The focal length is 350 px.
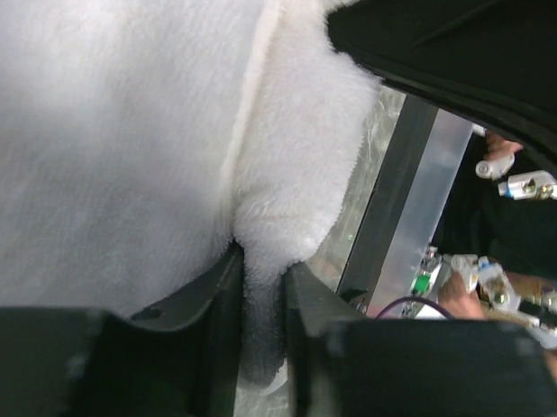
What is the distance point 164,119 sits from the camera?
0.10m

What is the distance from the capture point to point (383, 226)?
369mm

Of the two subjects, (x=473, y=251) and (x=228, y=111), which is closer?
(x=228, y=111)

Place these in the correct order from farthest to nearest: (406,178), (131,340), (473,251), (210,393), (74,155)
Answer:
(473,251)
(406,178)
(74,155)
(210,393)
(131,340)

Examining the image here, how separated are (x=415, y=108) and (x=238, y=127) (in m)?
0.27

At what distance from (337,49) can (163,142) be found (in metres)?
0.07

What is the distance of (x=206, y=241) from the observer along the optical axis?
0.12 m

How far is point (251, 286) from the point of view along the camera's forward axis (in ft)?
0.37

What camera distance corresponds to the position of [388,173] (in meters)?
0.33

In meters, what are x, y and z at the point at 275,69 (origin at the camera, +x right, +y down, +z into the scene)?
(-0.001, -0.044, 0.112)

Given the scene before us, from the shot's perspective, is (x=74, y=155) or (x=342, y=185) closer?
(x=74, y=155)

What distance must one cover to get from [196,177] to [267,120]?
2.9cm

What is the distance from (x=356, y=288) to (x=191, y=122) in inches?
12.07

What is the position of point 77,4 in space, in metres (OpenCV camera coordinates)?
(-0.045, -0.045, 0.078)

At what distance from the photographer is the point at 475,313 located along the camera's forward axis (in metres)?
0.94

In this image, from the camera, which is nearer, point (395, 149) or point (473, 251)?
point (395, 149)

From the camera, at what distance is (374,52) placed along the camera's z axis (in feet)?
0.39

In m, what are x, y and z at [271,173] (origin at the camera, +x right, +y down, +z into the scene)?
(-0.002, -0.011, 0.113)

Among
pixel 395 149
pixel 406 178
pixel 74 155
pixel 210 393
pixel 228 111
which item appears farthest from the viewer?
pixel 406 178

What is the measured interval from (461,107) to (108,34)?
0.11 meters

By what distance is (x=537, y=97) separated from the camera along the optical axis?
0.10 m

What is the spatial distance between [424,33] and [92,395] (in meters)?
0.12

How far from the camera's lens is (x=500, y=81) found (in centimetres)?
10.1
